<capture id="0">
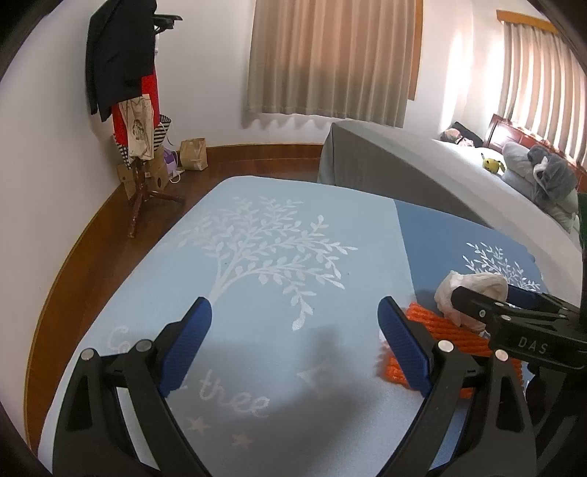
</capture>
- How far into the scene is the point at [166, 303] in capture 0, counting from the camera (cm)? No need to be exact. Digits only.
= 16
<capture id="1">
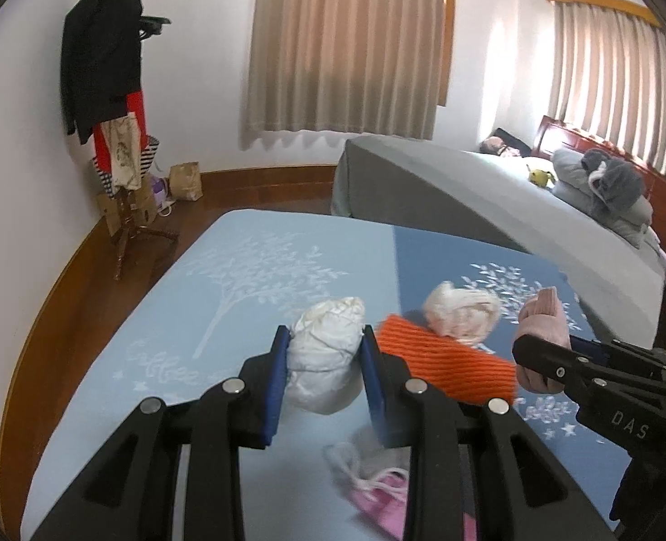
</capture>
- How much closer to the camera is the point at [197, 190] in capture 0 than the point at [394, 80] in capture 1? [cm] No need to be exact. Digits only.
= 27
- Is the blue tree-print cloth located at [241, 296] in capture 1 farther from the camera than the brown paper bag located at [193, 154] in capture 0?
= no
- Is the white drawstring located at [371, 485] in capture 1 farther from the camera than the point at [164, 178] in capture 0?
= no
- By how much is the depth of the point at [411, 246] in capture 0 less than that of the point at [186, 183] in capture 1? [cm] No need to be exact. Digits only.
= 141
